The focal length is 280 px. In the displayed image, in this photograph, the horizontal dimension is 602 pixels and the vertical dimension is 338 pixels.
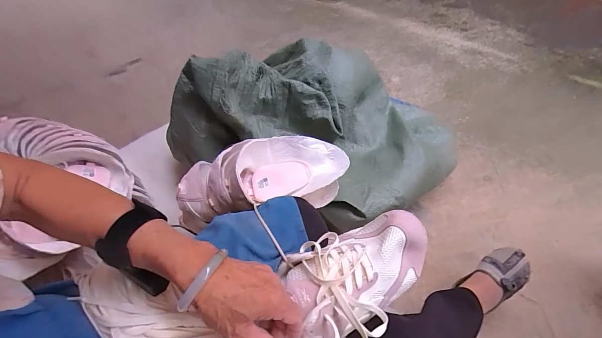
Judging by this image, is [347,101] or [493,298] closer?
[493,298]

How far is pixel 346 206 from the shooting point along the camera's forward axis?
0.653m

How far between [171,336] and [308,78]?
2.129ft

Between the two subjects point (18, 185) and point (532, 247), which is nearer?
point (18, 185)

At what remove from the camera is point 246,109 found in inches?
29.52

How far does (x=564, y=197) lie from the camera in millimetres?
892

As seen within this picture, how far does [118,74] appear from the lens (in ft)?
4.566

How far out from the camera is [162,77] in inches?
49.87

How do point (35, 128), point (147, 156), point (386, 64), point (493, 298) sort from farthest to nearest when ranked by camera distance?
point (386, 64)
point (147, 156)
point (35, 128)
point (493, 298)

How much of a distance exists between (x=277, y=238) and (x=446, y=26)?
6.075ft

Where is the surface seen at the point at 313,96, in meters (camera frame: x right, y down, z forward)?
(0.033, -0.190, 0.745)

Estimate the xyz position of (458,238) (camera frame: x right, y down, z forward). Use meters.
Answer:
(0.445, 0.196, 0.802)

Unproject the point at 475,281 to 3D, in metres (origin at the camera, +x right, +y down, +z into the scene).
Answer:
(0.372, 0.241, 0.608)

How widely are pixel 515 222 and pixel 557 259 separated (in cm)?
12.4

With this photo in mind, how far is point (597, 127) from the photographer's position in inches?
43.72

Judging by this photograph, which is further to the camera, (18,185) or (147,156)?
(147,156)

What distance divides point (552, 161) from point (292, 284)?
1.117m

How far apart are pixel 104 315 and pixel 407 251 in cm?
35.3

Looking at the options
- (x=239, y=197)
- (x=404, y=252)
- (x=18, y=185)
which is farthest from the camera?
(x=239, y=197)

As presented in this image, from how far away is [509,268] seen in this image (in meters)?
0.603

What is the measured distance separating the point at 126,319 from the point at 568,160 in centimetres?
134.2

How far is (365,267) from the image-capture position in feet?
1.120

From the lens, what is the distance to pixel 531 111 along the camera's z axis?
3.824 ft
